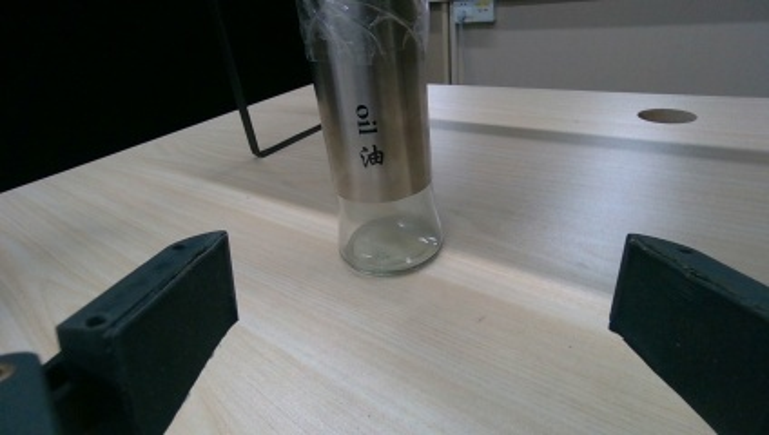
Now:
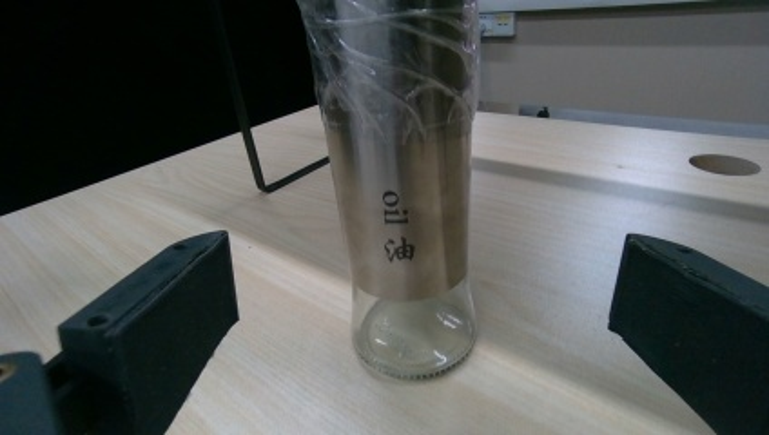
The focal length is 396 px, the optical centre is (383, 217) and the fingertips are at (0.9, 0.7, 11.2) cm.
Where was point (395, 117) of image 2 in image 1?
[362, 42]
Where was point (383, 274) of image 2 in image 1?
[361, 180]
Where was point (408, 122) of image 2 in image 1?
[372, 46]
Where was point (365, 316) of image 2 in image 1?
[351, 236]
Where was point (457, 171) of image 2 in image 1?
[414, 89]
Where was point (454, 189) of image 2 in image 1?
[412, 105]
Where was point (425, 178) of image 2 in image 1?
[388, 94]
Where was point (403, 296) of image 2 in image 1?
[378, 198]
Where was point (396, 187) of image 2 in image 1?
[366, 101]
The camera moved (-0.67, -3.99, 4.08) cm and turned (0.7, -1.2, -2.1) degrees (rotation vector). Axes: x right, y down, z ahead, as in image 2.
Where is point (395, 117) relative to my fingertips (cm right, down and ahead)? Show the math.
Same point in image 1: (362, 42)
Lens distortion: small
With the camera's turn undone = (362, 42) rotated by (-0.7, 1.2, 2.1) degrees = (377, 47)
Disparity in y = 47 - 117 = -70 px
Pixels from centre = 47 - 217 = -170 px
Depth = (focal length × move down - pixels from centre × move ahead) / disparity = (396 × (-3.99) - (-170) × 4.08) / (-70) = (-1580.04 - (-693.6)) / (-70) = -886.44 / (-70) = 12.7 cm
Right of the camera = (x - centre x) × depth / focal length = (395 - 383) × 12.7 / 396 = 0.4 cm
Down from the camera = (y - centre y) × depth / focal length = (117 - 217) × 12.7 / 396 = -3.2 cm
Offset = (right, down, depth) - fingertips = (0.4, -3.2, 12.7) - (0.9, 0.7, 11.2) = (-0.5, -3.9, 1.5) cm
Between the fingers? no
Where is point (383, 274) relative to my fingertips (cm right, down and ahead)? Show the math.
Same point in image 1: (361, 180)
Lens distortion: small
With the camera's turn undone = (361, 180) rotated by (-0.7, 1.2, 2.1) degrees = (371, 184)
Disparity in y = 184 - 274 = -90 px
Pixels from centre = 184 - 217 = -33 px
Depth = (focal length × move down - pixels from centre × move ahead) / disparity = (396 × (-3.99) - (-33) × 4.08) / (-90) = (-1580.04 - (-134.64)) / (-90) = -1445.4 / (-90) = 16.1 cm
Right of the camera = (x - centre x) × depth / focal length = (383 - 383) × 16.1 / 396 = 0.0 cm
Down from the camera = (y - centre y) × depth / focal length = (274 - 217) × 16.1 / 396 = 2.3 cm
Offset = (right, down, depth) - fingertips = (0.0, 2.3, 16.1) - (0.9, 0.7, 11.2) = (-0.9, 1.6, 4.9) cm
Between the fingers? no
